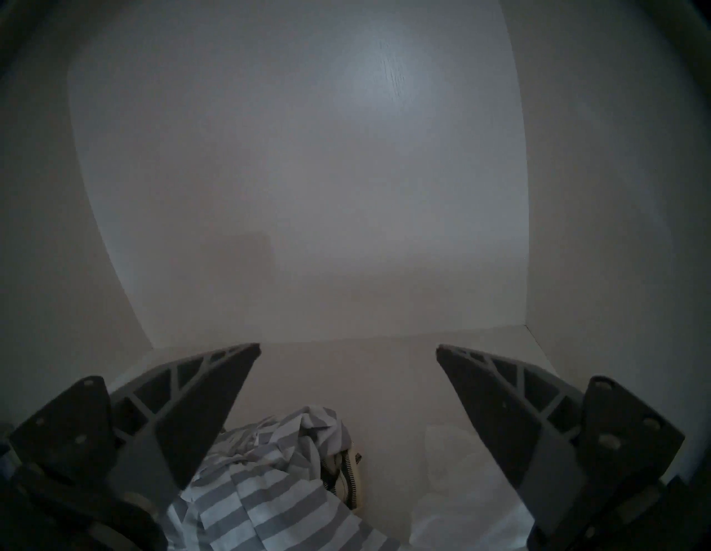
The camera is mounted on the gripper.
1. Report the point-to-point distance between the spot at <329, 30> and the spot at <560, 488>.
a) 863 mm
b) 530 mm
b) 530 mm
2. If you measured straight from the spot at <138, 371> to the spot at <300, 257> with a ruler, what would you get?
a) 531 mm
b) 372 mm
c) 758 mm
a) 531 mm
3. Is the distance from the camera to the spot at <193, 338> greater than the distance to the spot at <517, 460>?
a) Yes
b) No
a) Yes
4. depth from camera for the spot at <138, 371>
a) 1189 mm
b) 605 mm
b) 605 mm
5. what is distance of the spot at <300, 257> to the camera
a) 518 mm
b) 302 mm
a) 518 mm
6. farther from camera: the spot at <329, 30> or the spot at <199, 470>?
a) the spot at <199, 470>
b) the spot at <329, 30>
b) the spot at <329, 30>
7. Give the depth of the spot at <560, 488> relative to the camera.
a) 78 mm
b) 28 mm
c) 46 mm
c) 46 mm
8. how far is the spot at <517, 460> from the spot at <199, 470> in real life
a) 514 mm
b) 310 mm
b) 310 mm
